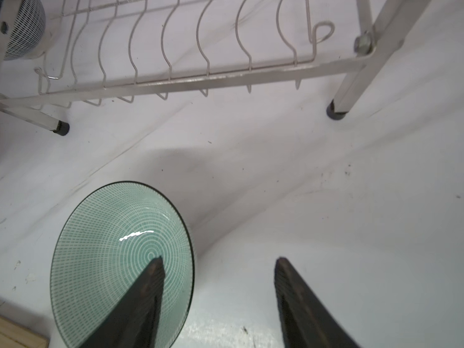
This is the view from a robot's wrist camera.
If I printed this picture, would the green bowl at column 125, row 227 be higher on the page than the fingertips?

yes

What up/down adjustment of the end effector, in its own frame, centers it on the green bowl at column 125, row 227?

5.8 centimeters down

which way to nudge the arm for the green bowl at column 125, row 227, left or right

left

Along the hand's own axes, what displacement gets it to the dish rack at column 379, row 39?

8.3 centimeters right / 8.7 centimeters up / 5.4 centimeters forward

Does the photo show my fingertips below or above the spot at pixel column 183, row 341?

above

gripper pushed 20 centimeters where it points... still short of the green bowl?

no

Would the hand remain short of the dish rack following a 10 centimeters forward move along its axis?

no

